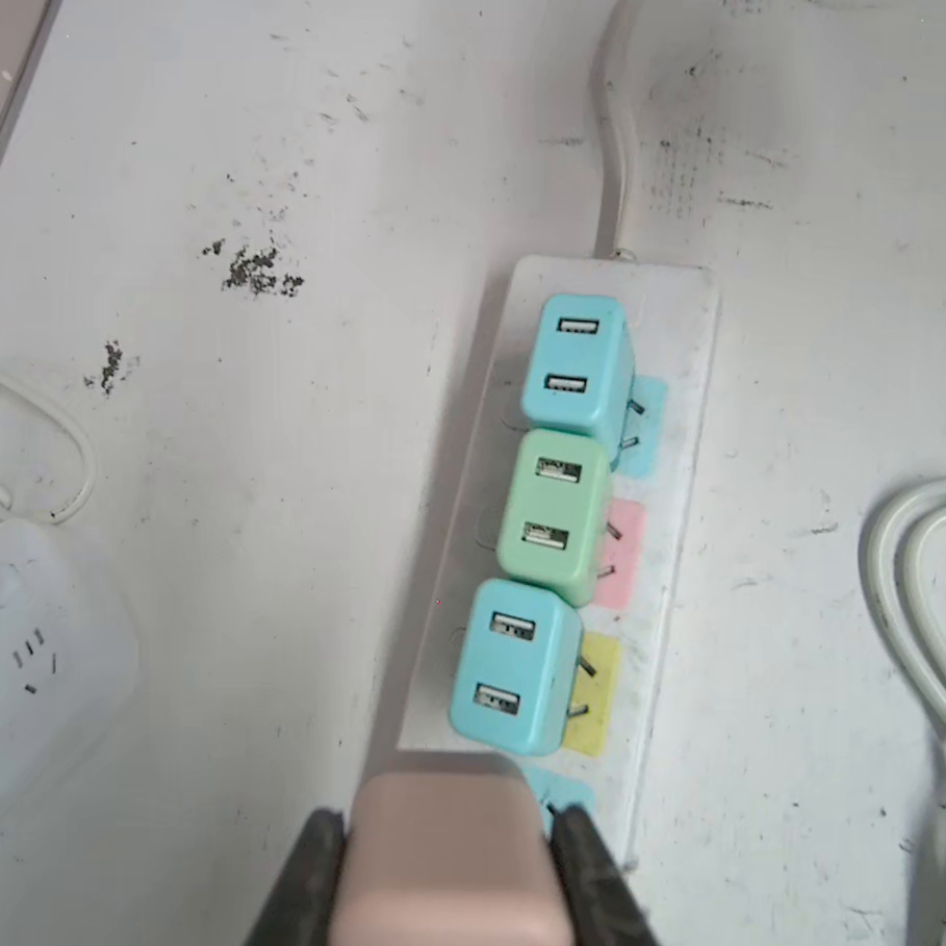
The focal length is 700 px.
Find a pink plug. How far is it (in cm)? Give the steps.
Pixel: (452, 906)
Endpoints: (330, 923), (570, 923)
Span in pixels = 570 - 330 = 240 px
Physical span ~ 2.3 cm
Distance from the camera = focal length * physical span / span in pixels = 700 * 2.3 / 240 = 6.7 cm
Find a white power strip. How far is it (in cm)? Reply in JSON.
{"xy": [675, 433], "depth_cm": 23.6}
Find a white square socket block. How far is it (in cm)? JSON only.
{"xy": [15, 662], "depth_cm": 29.2}
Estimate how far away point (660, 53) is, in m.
0.321
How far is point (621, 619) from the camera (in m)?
0.223
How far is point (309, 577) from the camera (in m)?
0.296
